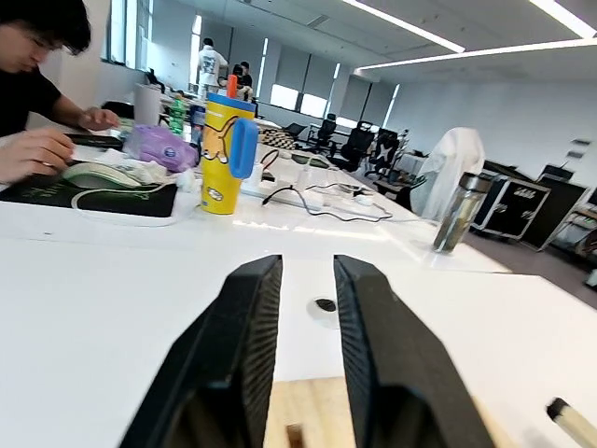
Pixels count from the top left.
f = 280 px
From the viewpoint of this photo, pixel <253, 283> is 7 cm away.
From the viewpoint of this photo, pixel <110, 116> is 90 cm away.
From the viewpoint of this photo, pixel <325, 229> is 64 cm away.
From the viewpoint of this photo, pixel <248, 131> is 48 cm away.
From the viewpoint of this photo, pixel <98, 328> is 25 cm away.
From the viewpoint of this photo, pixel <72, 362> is 22 cm away.
